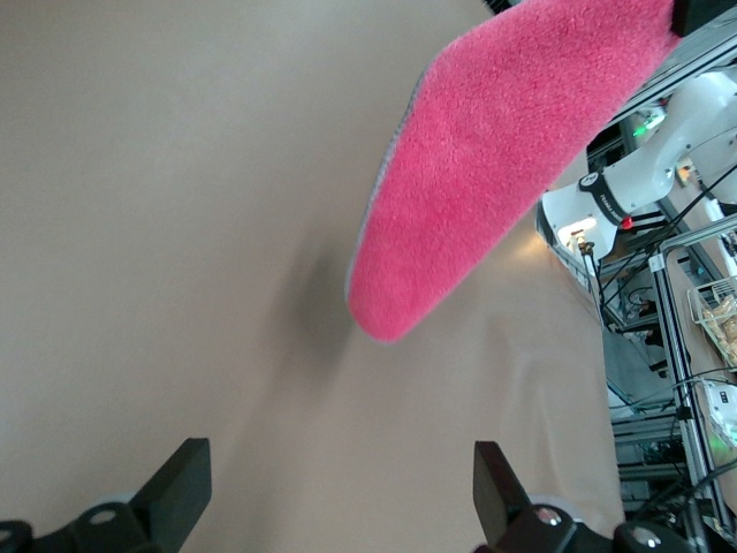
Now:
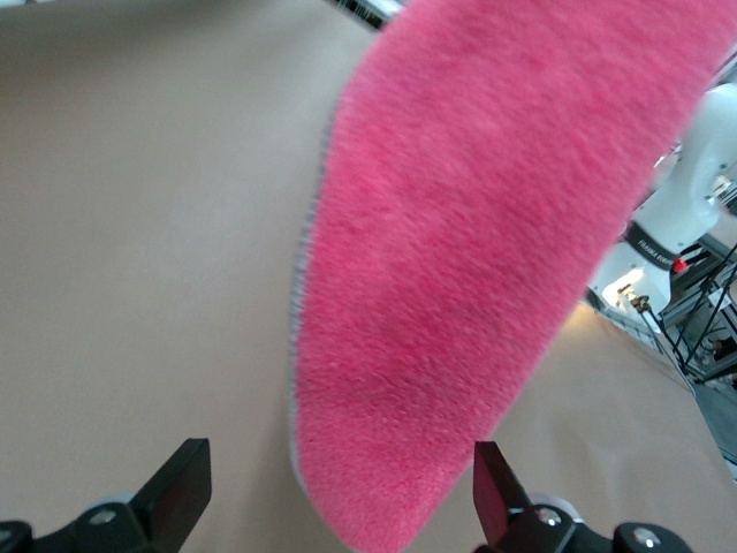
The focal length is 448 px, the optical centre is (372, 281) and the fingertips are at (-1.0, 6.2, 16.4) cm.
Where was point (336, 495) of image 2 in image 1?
[370, 295]
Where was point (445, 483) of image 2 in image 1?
[432, 299]
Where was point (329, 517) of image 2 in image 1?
[361, 310]
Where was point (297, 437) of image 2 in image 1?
[357, 256]
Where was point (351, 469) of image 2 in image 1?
[385, 279]
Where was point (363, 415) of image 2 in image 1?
[402, 247]
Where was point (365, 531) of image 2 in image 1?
[379, 321]
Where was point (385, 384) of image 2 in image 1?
[419, 231]
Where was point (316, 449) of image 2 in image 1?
[367, 265]
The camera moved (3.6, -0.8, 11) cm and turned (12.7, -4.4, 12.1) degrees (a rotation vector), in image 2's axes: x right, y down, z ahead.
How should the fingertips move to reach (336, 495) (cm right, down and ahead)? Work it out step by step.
Same point in image 1: (370, 295)
Lens distortion: small
With the camera's turn undone = (370, 295) rotated by (-12.7, 4.4, -12.1) degrees = (419, 393)
Parallax in y = 393 - 495 = -102 px
Pixels from centre = 393 - 281 = 112 px
Depth = (focal length * move down - pixels from centre * move ahead) / parallax = (448 * (-0.8) - 112 * 11) / (-102) = (-358.4 - 1232) / (-102) = -1590.4 / (-102) = 15.6 cm
Right of the camera = (x - centre x) * depth / focal length = (336 - 372) * 15.6 / 448 = -1.3 cm
Down from the camera = (y - centre y) * depth / focal length = (495 - 281) * 15.6 / 448 = 7.5 cm
From the fingertips = (right, down, depth) - fingertips = (-1.3, 7.5, 15.6) - (-1.0, 6.2, 16.4) = (-0.3, 1.3, -0.8) cm
Between the fingers? maybe
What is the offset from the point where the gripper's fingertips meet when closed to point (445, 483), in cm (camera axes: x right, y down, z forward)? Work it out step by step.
Same point in image 1: (432, 299)
Lens distortion: small
With the camera's turn undone = (432, 299) rotated by (-12.7, 4.4, -12.1) degrees = (483, 384)
Parallax in y = 384 - 483 = -99 px
Pixels from centre = 384 - 281 = 103 px
Depth = (focal length * move down - pixels from centre * move ahead) / parallax = (448 * (-0.8) - 103 * 11) / (-99) = (-358.4 - 1133) / (-99) = -1491.4 / (-99) = 15.1 cm
Right of the camera = (x - centre x) * depth / focal length = (445 - 372) * 15.1 / 448 = 2.5 cm
Down from the camera = (y - centre y) * depth / focal length = (483 - 281) * 15.1 / 448 = 6.8 cm
From the fingertips = (right, down, depth) - fingertips = (2.5, 6.8, 15.1) - (-1.0, 6.2, 16.4) = (3.5, 0.6, -1.3) cm
Between the fingers? maybe
